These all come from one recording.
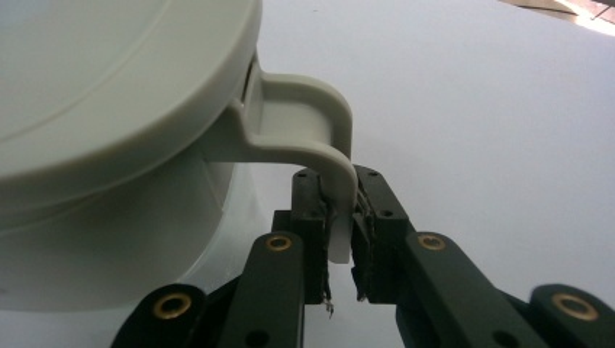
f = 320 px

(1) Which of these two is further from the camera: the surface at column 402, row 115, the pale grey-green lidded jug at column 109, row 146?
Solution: the surface at column 402, row 115
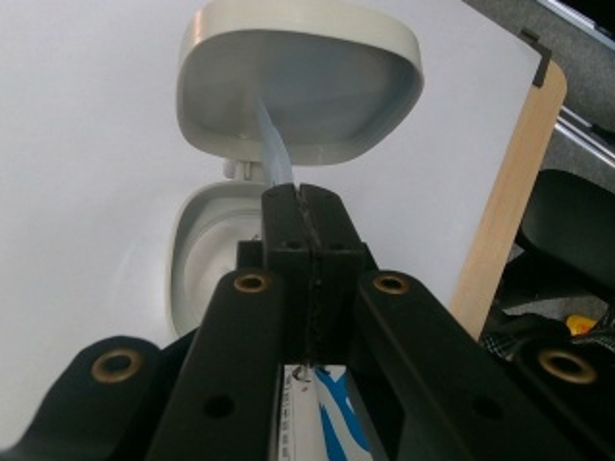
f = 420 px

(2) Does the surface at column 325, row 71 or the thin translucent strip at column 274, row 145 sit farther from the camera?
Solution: the thin translucent strip at column 274, row 145
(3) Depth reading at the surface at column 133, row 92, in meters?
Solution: 0.270 m
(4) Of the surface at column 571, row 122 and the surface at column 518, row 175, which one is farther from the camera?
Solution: the surface at column 571, row 122
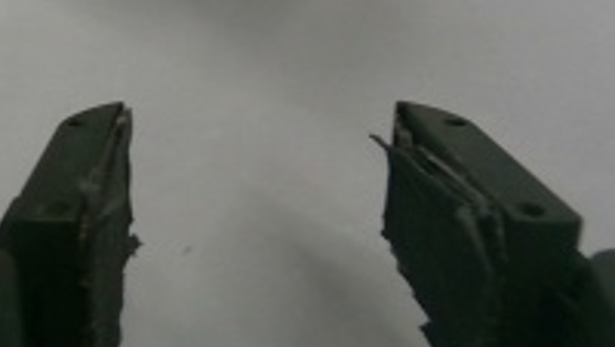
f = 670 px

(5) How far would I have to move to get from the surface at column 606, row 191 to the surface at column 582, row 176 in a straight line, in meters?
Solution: 0.005 m
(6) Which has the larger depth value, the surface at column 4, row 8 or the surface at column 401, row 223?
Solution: the surface at column 4, row 8
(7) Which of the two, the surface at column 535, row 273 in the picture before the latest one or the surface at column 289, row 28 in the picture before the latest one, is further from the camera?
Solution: the surface at column 535, row 273 in the picture before the latest one
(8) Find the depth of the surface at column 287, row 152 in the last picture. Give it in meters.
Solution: 0.142 m
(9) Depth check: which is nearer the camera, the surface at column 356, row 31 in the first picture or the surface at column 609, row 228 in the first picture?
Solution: the surface at column 609, row 228 in the first picture
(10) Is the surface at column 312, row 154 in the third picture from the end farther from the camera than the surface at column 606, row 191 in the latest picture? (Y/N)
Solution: N
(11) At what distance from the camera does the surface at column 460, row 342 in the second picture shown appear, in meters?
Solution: 0.066 m
